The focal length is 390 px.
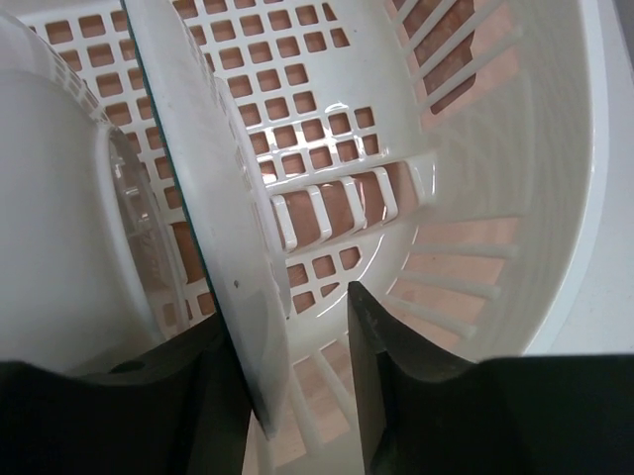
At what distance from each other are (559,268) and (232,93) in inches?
9.33

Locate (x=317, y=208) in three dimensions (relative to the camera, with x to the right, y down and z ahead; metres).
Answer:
(-0.001, -0.021, 0.253)

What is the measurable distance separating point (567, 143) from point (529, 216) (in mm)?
35

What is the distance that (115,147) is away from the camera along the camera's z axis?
14.9cm

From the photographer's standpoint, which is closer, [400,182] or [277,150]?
[400,182]

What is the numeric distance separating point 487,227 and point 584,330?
0.214 m

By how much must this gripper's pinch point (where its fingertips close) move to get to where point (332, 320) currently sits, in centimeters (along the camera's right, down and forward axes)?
(1.5, 4.0, 14.0)

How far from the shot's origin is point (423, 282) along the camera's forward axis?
0.248 m

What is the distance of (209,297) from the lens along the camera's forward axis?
0.280 m

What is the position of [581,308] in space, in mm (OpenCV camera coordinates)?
(232, 60, 343)

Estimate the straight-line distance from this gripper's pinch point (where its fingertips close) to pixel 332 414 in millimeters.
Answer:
80

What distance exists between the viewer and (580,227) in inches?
6.17

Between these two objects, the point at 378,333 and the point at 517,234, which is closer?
the point at 378,333

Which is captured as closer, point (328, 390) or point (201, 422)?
point (201, 422)

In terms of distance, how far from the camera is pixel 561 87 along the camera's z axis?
0.171m

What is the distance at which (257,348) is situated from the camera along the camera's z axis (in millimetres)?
99

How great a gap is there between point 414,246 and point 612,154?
0.230 meters

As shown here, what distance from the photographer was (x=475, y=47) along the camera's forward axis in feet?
0.725

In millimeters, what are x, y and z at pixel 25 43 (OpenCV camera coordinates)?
(-97, -65, 128)

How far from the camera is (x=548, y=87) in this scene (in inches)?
6.99

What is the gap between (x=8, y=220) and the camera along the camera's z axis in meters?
0.093

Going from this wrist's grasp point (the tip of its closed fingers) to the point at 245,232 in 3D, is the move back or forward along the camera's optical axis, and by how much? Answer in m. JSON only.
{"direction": "back", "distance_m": 0.048}

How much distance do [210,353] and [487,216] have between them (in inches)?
7.03

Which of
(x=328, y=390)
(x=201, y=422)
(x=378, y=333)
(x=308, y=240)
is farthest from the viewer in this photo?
(x=308, y=240)

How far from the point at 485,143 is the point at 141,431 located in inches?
8.72

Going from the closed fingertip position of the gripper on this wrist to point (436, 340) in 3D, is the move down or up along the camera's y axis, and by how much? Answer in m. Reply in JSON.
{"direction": "down", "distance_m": 0.032}

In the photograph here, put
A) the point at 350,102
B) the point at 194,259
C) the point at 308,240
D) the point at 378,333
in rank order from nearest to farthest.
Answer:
1. the point at 378,333
2. the point at 308,240
3. the point at 194,259
4. the point at 350,102
